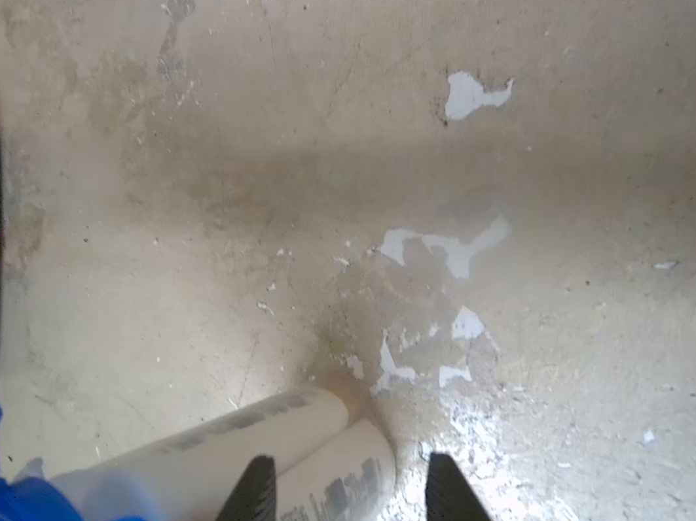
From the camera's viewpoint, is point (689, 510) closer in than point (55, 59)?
yes

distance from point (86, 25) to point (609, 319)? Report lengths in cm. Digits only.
42.5

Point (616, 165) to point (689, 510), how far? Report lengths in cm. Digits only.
12.0

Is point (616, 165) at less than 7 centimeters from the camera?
no

